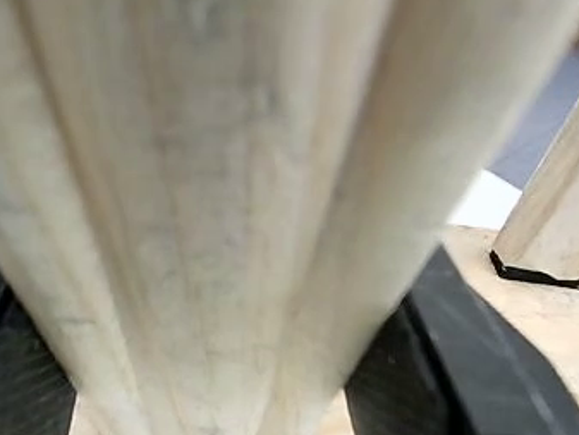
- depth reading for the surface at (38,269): 5.4cm
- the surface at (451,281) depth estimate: 6.8cm
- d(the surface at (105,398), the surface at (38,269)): 3.2cm
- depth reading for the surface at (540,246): 22.2cm
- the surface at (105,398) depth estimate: 7.7cm
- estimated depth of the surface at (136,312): 6.0cm
